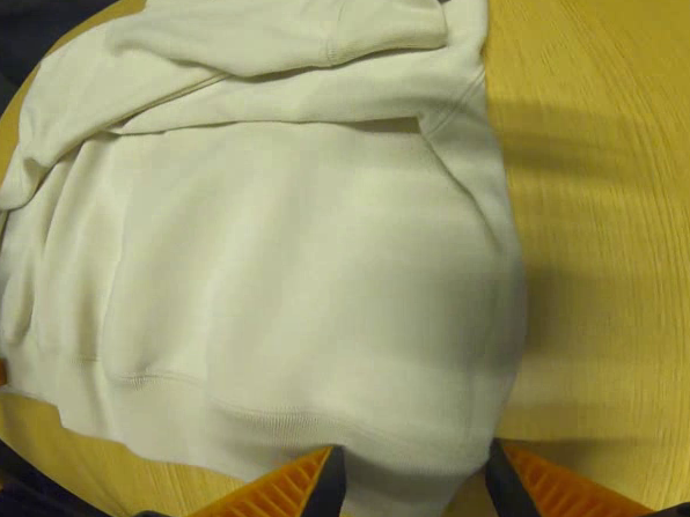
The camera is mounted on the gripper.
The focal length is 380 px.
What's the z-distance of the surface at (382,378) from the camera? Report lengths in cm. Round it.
12 cm or so.
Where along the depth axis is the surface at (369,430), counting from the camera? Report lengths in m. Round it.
Its depth is about 0.12 m.
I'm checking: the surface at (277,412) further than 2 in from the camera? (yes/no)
Yes.
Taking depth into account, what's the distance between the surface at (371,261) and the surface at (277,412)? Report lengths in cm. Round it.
About 8 cm.
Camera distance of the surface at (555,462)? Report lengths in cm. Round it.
It's about 10 cm away.
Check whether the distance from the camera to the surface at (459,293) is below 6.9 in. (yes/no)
Yes.
